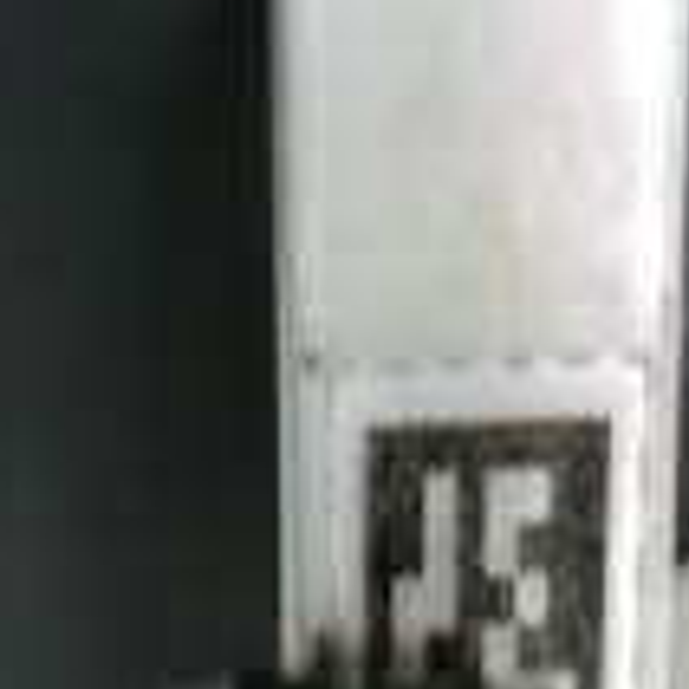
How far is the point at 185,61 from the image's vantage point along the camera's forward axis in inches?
4.10

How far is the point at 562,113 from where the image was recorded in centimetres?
8.0

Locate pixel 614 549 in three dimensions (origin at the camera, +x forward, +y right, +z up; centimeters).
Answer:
(8.4, 2.1, -0.9)

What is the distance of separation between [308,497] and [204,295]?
0.133ft

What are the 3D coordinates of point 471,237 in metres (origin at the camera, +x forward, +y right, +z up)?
(0.081, 0.010, 0.005)

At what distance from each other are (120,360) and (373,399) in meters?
0.039

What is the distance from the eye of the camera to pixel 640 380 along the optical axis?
0.276ft

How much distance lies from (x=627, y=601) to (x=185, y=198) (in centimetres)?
5.1

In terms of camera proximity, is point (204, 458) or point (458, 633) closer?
point (458, 633)

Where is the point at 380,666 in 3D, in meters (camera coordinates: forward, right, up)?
(0.072, 0.002, -0.012)

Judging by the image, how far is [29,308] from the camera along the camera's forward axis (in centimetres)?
10.7

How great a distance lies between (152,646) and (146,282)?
24 mm

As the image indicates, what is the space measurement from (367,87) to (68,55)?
0.142 ft

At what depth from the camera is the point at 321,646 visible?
0.072 m

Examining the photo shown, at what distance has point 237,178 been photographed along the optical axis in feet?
0.351

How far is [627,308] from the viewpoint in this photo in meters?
0.083

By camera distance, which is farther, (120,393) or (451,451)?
(120,393)

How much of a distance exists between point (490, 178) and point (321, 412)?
1.7cm

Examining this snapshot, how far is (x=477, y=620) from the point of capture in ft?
0.251

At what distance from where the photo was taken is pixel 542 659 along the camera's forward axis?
3.04 inches

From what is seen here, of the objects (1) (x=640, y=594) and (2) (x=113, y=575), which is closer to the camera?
(1) (x=640, y=594)
